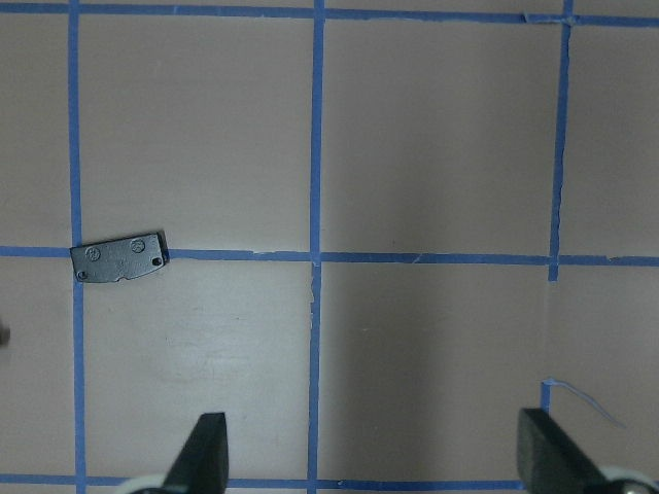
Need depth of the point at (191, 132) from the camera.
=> 0.464 m.
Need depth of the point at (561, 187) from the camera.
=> 0.480 m.
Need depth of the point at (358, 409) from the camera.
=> 0.509 m.
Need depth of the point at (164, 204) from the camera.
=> 0.473 m.
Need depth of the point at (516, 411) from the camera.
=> 0.515 m.
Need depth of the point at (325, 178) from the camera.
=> 0.473 m.
